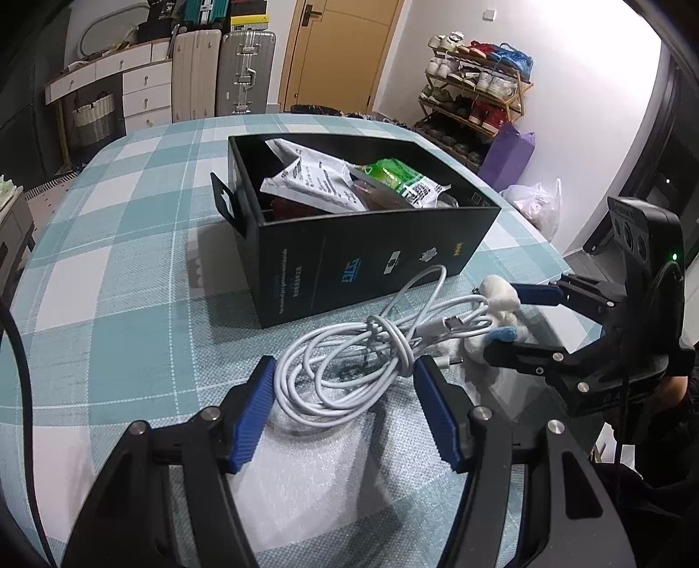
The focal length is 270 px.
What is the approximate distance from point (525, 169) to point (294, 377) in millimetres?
1662

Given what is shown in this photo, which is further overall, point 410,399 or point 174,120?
point 174,120

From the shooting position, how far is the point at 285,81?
1690 mm

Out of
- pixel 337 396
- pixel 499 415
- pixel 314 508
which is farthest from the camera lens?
pixel 337 396

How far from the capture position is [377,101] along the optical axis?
214.1 centimetres

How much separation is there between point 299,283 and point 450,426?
96 millimetres

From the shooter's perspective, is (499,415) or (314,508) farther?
(314,508)

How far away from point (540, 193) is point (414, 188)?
1406 millimetres

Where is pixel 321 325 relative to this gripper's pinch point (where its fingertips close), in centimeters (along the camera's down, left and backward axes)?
(-1.3, 1.6, -3.1)

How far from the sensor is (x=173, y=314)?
141 millimetres

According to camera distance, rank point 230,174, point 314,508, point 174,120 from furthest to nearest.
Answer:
point 174,120
point 230,174
point 314,508

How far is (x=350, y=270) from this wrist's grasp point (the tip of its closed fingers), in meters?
0.05

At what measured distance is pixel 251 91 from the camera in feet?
4.24

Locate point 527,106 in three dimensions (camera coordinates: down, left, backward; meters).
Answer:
(-1.059, -1.033, -1.004)

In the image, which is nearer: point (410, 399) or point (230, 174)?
point (410, 399)

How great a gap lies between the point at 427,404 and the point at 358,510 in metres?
0.07

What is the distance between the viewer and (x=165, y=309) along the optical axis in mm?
141

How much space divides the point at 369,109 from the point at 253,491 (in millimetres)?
2826

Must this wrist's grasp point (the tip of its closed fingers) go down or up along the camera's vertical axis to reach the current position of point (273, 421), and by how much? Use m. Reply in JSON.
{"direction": "down", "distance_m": 0.030}

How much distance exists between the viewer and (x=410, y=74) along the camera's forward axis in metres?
1.69

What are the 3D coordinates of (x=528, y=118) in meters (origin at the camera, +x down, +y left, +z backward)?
(-0.983, -1.035, -1.033)

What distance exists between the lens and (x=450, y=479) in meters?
0.11

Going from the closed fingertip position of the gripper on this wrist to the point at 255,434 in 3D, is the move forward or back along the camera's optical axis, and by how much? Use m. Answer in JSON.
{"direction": "back", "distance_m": 0.051}

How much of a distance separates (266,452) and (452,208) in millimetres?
164

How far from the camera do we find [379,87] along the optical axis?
2019 mm

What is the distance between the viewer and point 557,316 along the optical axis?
0.748 feet

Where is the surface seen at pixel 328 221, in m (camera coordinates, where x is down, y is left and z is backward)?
(-0.029, 0.008, -0.111)
